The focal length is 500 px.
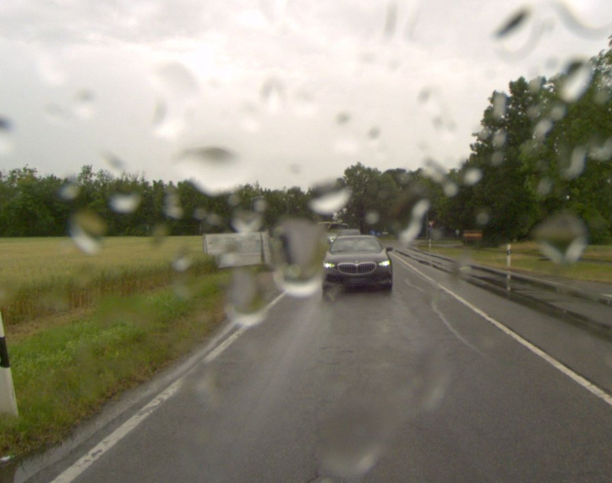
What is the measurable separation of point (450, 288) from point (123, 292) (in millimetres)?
9798

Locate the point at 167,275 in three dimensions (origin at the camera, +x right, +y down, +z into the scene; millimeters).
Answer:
(-4975, 1249, 18919)

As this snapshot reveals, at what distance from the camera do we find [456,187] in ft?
168

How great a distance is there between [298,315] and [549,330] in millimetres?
4809

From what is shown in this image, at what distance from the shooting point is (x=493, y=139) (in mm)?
41187

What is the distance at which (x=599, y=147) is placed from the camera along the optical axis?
29860 mm

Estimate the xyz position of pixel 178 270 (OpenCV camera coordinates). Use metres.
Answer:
(-4.84, 1.14, 20.05)

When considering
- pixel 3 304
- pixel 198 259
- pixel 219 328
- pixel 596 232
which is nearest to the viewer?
pixel 219 328

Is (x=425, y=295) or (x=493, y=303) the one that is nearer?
(x=493, y=303)

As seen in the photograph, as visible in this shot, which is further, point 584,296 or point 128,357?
point 584,296

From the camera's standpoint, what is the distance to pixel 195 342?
7713mm

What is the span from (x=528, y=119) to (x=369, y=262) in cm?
2888

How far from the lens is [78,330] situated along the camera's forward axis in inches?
368

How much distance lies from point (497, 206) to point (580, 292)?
3740 centimetres

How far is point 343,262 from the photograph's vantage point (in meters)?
12.9

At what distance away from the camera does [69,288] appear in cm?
1316

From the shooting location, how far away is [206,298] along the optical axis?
13.5 meters

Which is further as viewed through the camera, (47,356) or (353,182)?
(353,182)

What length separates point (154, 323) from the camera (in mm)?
9265

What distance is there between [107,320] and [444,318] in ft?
23.5

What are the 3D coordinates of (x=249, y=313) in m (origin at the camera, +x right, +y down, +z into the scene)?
(-1.13, 1.53, 10.83)

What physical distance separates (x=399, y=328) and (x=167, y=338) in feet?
12.3

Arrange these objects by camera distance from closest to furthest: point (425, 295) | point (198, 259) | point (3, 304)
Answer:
point (3, 304) → point (425, 295) → point (198, 259)
